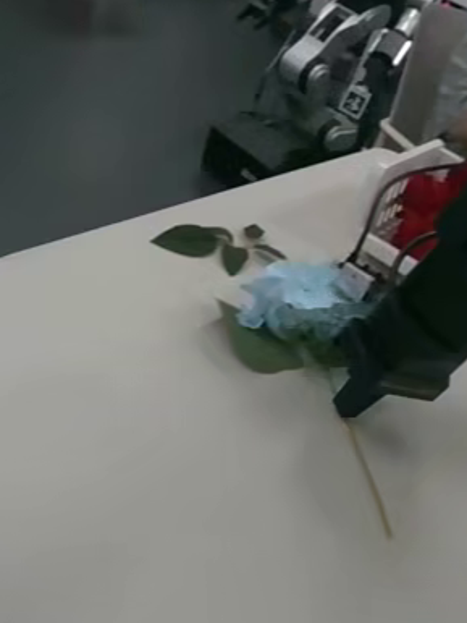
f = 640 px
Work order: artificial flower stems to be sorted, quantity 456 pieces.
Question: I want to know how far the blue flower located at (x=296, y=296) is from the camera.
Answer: 59.6 cm

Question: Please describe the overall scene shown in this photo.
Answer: A dark gripper reaches in from the right over a pale tabletop, on which a light blue flower with green leaves and a thin stem lies. A white basket-like container with red contents stands at the right edge of the view. Silver and black mechanical equipment is visible beyond the table, above a dark grey floor.

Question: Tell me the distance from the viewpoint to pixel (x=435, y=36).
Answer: 160.1 cm

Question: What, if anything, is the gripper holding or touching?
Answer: An artificial-looking flower with a stem

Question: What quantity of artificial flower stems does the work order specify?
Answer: The work order specifies 456 pieces.

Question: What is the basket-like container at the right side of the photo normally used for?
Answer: It is normally used for holding or carrying items.

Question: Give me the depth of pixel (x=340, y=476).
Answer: 52.5 cm

